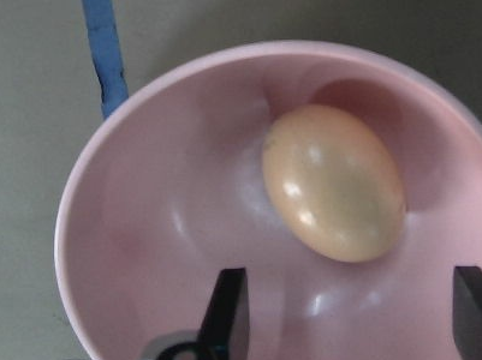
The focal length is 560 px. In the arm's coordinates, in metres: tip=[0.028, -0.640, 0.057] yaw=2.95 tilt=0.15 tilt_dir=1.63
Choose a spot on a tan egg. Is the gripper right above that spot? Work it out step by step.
Tan egg: pixel (332, 179)
Going straight down, the gripper lands at: (340, 255)
Offset right in the image ≈ -0.002 m
Offset up in the image ≈ 0.028 m
Image right, in the arm's axes = (cos(yaw), sin(yaw)) = (cos(2.95), sin(2.95)) = (-0.982, 0.190)
Image up, in the arm's axes = (-sin(yaw), cos(yaw)) = (-0.190, -0.982)
Move = offset right * image right + offset up * image up = -0.002 * (-0.982, 0.190) + 0.028 * (-0.190, -0.982) = (-0.003, -0.028) m
Target = tip + move = (0.028, -0.640) + (-0.003, -0.028) = (0.025, -0.668) m
Distance to move = sqrt((-0.003)^2 + (-0.028)^2) = 0.028 m
Lined up (within 0.02 m)? 0.028 >= 0.02, so no
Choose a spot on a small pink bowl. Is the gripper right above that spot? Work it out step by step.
Small pink bowl: pixel (164, 209)
Going straight down, the gripper lands at: (340, 255)
Offset right in the image ≈ -0.060 m
Offset up in the image ≈ 0.012 m
Image right, in the arm's axes = (cos(yaw), sin(yaw)) = (cos(2.95), sin(2.95)) = (-0.982, 0.190)
Image up, in the arm's axes = (-sin(yaw), cos(yaw)) = (-0.190, -0.982)
Move = offset right * image right + offset up * image up = -0.060 * (-0.982, 0.190) + 0.012 * (-0.190, -0.982) = (0.057, -0.023) m
Target = tip + move = (0.028, -0.640) + (0.057, -0.023) = (0.085, -0.663) m
Distance to move = sqrt(0.057^2 + (-0.023)^2) = 0.061 m
Lined up (within 0.02 m)? 0.061 >= 0.02, so no
